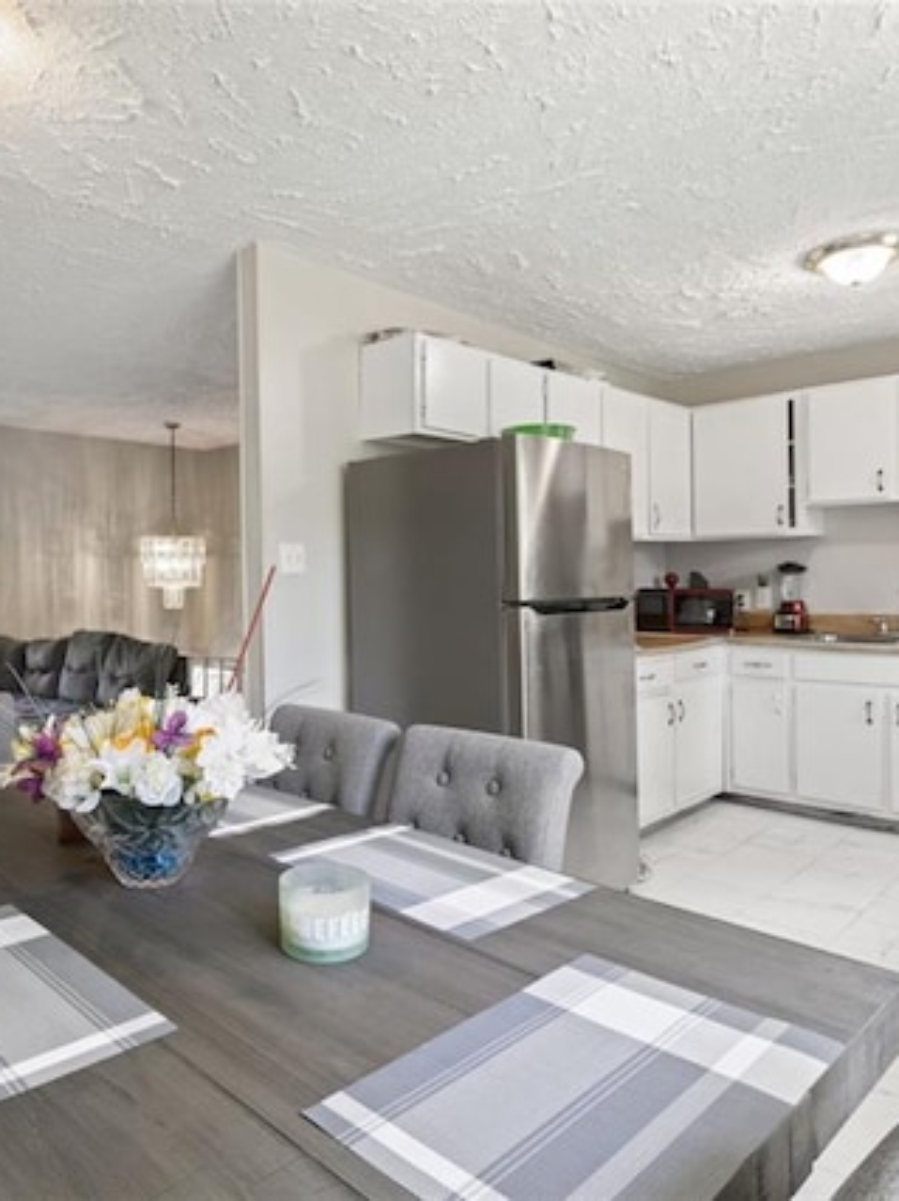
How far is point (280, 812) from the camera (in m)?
1.791
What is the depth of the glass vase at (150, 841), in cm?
131.9
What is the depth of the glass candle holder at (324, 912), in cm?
108.4
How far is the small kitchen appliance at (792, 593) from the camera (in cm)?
453.5
